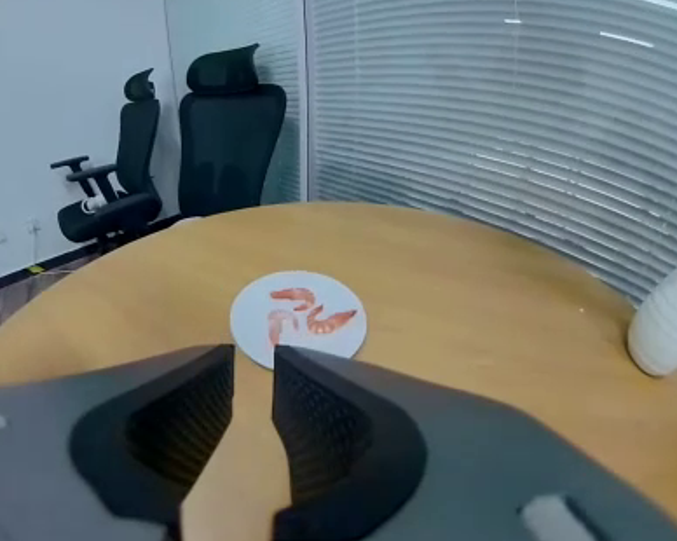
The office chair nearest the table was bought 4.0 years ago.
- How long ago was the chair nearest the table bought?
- 4.0 years ago
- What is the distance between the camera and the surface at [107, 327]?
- Roughly 24 centimeters from the viewpoint.
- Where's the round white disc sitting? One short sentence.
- It is on the wooden table.
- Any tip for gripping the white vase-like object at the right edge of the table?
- Grip it gently around the body and keep it upright so it doesn't tip over.
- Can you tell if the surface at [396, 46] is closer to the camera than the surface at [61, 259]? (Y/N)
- Y
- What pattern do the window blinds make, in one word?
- Stripes
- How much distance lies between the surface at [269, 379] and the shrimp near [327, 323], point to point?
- Approximately 9 centimeters.
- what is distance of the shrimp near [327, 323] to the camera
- It's 30 centimeters away.
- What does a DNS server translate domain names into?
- IP addresses
